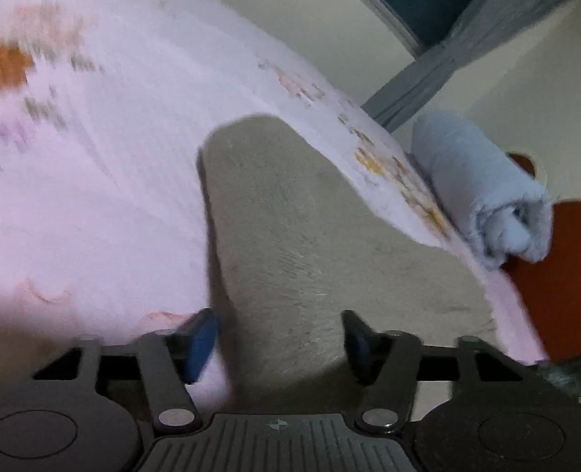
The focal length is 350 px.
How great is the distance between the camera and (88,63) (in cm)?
18.7

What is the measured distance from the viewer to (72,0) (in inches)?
8.73

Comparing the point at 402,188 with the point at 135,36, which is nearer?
the point at 135,36

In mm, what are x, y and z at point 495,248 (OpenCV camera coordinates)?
(691, 42, 1018)

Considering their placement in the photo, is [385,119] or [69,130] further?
[385,119]

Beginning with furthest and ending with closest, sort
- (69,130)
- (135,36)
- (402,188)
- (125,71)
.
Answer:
1. (402,188)
2. (135,36)
3. (125,71)
4. (69,130)

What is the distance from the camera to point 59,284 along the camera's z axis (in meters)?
0.096

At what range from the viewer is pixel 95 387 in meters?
0.066

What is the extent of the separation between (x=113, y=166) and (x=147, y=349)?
10.5 cm

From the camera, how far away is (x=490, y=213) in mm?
897

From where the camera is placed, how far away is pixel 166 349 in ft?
0.288

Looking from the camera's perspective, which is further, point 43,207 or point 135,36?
point 135,36

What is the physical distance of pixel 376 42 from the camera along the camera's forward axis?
58.39 inches

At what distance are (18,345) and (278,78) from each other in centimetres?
54.1

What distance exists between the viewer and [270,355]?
0.391 feet

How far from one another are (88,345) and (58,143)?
0.106 m

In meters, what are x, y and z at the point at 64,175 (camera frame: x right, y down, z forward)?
(-0.098, -0.027, 0.126)

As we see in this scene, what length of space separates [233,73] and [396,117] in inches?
58.38

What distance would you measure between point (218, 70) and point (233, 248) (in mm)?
280

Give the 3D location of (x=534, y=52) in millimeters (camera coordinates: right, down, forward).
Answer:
(1473, -1089, 1464)

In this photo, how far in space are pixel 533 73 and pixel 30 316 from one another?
2.218m

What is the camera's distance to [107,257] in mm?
118

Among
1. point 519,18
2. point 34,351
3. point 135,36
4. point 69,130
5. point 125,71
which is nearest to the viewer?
point 34,351
